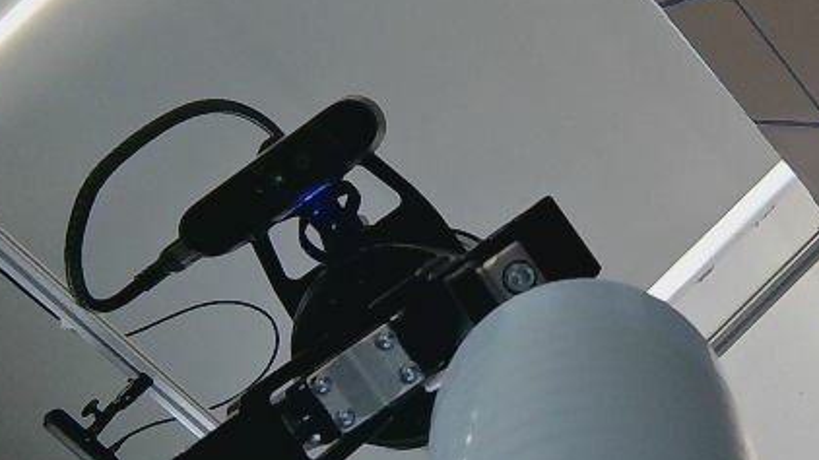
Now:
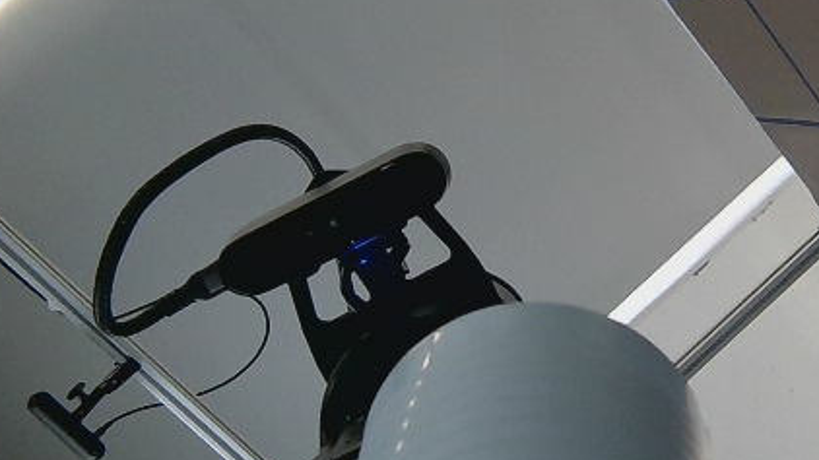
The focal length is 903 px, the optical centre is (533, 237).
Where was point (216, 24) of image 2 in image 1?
[219, 45]
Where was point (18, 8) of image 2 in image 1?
[24, 35]
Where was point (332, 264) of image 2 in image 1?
moved
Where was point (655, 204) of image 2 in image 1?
[657, 211]
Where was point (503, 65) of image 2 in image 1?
[503, 77]
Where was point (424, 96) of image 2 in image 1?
[425, 110]
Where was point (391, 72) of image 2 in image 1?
[392, 88]
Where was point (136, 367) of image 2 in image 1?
[149, 383]
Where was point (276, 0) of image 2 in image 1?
[278, 20]
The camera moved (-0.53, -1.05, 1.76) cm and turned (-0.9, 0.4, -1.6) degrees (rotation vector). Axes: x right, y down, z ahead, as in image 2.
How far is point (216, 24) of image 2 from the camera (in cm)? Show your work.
Match in image 1: (219, 45)
Lens distortion: small
With the camera's turn undone = (219, 45) rotated by (0.9, -0.4, 1.6) degrees = (217, 21)
Parallax in y = 21 − 24 = -3 px, too small to triangulate
Depth ≈ 219.9 cm
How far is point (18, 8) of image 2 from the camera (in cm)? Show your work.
Match in image 1: (24, 35)
Lens distortion: small
With the camera's turn undone = (24, 35) rotated by (0.9, -0.4, 1.6) degrees = (20, 5)
Parallax in y = 5 − 8 = -3 px, too small to triangulate
Depth ≈ 211.2 cm
